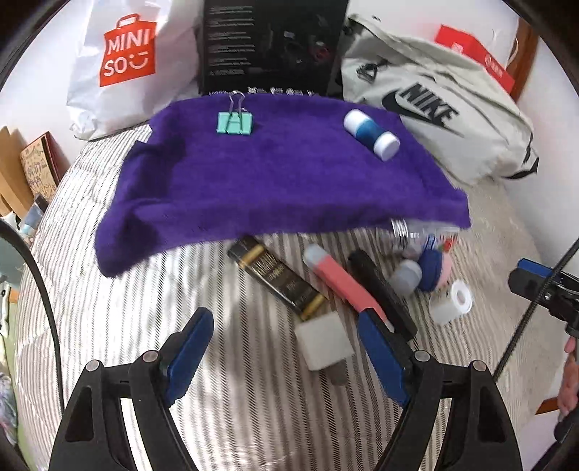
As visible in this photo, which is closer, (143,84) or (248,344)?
(248,344)

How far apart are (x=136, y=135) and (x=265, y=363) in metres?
0.34

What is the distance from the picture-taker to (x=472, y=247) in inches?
8.10

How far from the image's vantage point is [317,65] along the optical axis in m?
0.26

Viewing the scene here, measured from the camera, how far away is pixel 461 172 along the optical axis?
265mm

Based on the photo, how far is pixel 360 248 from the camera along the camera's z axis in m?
0.18

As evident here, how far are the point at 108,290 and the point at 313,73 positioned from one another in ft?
1.30

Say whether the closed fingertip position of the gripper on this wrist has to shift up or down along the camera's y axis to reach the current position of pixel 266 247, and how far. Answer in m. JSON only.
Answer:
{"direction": "up", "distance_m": 0.038}

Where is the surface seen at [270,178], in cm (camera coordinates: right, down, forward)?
(-1.5, -7.0, 20.5)

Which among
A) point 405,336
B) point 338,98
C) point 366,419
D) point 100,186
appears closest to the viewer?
point 366,419

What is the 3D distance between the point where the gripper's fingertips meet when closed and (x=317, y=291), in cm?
3.0

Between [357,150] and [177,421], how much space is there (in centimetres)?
32.3

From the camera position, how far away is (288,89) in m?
0.30

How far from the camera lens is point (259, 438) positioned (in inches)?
4.02

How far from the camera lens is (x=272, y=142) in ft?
0.78

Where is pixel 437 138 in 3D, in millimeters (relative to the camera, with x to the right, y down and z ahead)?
(236, -177, 254)

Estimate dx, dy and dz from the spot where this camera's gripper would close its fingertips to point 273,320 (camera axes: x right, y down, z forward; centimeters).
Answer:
(-0.9, 1.2, 1.5)

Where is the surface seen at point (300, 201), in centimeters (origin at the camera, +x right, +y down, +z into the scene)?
(1.0, -3.4, 15.2)

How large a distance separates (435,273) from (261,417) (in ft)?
0.55

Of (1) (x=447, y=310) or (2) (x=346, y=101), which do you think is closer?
(1) (x=447, y=310)

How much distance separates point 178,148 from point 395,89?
1.059 feet

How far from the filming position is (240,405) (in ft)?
0.37

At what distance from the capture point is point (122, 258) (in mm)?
131

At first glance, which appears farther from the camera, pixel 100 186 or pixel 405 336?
pixel 100 186

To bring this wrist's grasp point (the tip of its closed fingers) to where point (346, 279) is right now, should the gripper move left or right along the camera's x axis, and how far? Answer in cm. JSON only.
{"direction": "right", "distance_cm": 4.3}

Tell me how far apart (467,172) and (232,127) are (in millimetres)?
365

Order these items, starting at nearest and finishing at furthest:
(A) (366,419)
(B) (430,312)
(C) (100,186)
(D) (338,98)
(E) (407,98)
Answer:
(A) (366,419) → (B) (430,312) → (C) (100,186) → (E) (407,98) → (D) (338,98)
